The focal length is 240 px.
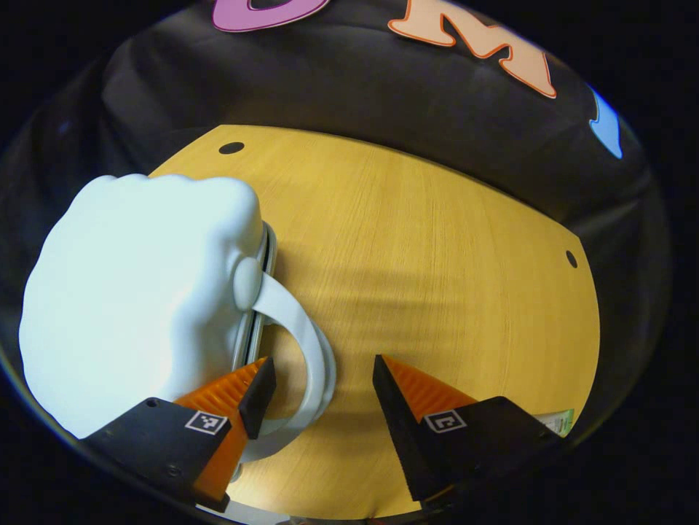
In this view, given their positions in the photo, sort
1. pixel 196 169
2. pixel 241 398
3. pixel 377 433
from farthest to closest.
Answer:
pixel 196 169 > pixel 377 433 > pixel 241 398

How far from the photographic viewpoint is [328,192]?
0.348 m

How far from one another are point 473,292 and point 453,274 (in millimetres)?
41

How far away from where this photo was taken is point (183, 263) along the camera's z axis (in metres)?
0.107

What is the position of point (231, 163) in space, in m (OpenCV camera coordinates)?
(-0.217, -0.216, 0.364)

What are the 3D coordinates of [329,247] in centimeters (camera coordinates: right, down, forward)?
(-2.5, -2.1, 29.3)

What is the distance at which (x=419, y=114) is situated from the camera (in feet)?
1.143

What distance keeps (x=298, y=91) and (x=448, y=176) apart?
36.9cm

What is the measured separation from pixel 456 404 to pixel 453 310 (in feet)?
0.670

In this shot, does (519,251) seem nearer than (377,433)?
No

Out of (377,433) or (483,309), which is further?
(483,309)

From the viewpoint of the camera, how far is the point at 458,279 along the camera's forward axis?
297 millimetres

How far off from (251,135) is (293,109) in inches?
4.60

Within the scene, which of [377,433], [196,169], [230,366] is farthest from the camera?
[196,169]

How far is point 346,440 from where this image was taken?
17.1cm

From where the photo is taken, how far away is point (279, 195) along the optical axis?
332 millimetres

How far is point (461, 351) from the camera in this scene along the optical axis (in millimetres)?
241

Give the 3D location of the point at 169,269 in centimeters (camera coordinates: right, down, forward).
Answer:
(-10.2, 0.4, 10.4)

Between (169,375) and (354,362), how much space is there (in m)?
0.179

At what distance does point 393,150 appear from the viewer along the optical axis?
448 mm

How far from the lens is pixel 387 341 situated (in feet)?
0.781

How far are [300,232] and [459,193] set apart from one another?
32.4cm
